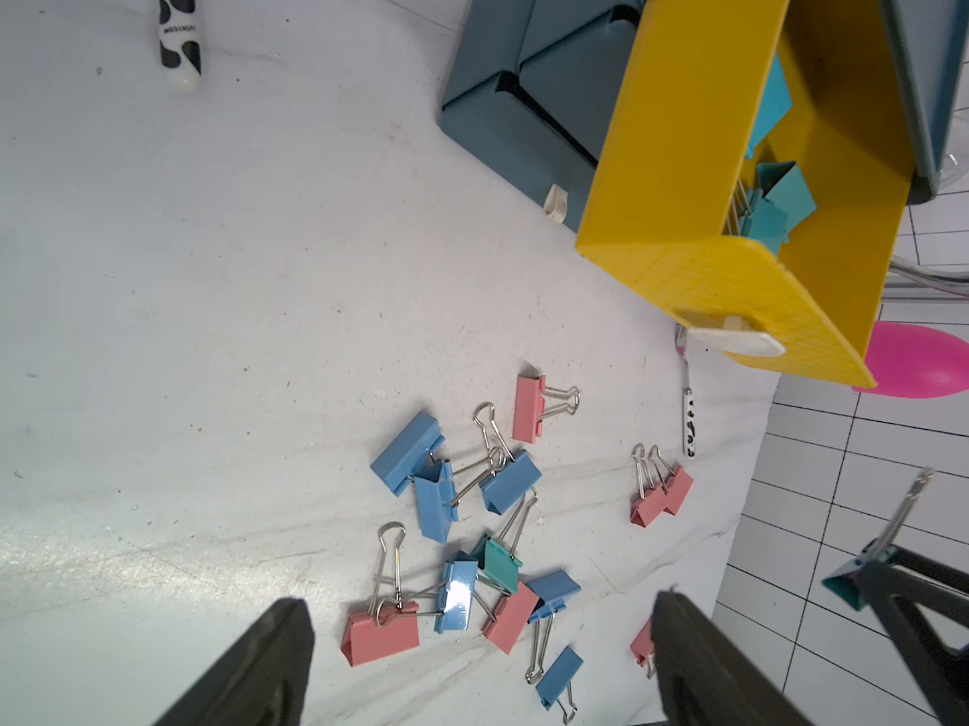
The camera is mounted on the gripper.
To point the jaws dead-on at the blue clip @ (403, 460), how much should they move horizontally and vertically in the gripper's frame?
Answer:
4.3 cm to the left / 10.5 cm down.
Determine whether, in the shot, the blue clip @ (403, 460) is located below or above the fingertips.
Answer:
Above.
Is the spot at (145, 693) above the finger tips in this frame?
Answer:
No.
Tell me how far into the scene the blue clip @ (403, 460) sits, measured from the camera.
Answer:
30.1 cm.
